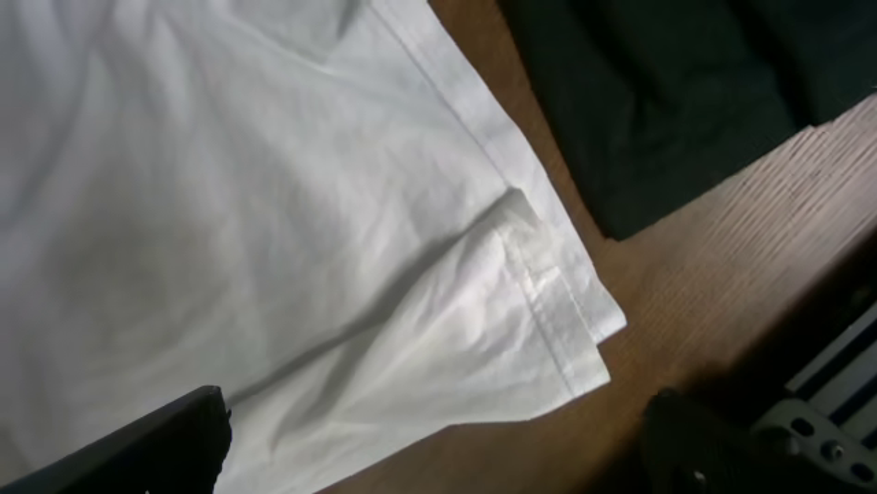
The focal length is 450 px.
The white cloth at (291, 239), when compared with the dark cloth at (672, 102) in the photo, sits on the left.
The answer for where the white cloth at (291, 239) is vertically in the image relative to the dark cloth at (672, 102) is down.
